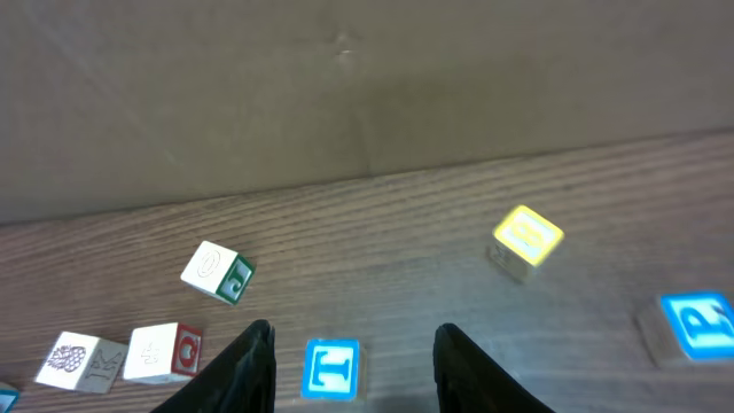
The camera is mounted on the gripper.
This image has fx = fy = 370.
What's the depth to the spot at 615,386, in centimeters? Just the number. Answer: 19.6
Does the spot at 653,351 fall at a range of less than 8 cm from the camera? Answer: Nope
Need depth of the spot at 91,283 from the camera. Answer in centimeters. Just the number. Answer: 28.6
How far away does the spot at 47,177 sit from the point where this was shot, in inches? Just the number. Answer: 11.2
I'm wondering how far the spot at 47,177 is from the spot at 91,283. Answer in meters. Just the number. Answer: 0.089
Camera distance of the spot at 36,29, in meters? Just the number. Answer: 0.180
